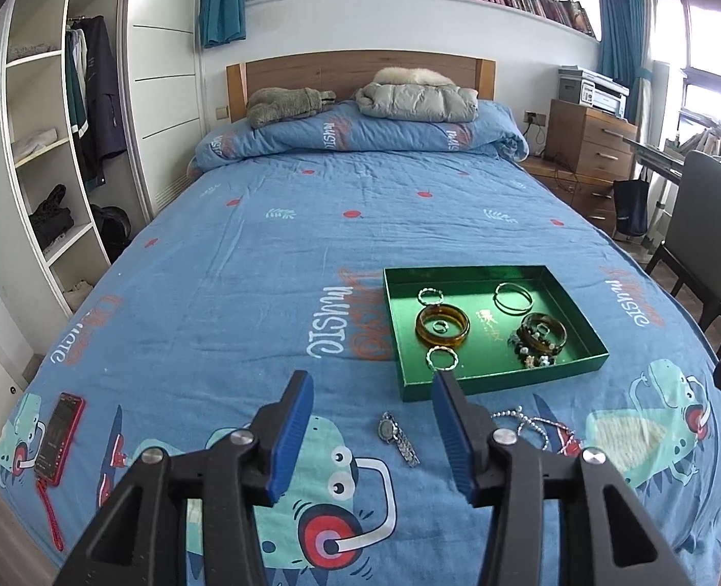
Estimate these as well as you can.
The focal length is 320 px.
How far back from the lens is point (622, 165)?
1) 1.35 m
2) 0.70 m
1
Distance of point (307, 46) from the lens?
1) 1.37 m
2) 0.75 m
1
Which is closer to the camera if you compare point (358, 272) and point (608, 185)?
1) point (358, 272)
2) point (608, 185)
1
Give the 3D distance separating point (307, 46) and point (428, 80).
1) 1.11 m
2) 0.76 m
2
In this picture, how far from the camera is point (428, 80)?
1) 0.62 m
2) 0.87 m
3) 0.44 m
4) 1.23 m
4
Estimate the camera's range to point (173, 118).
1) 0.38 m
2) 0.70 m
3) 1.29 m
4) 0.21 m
3
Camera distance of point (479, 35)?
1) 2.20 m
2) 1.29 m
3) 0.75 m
2
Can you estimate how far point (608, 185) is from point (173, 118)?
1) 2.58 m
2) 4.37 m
1
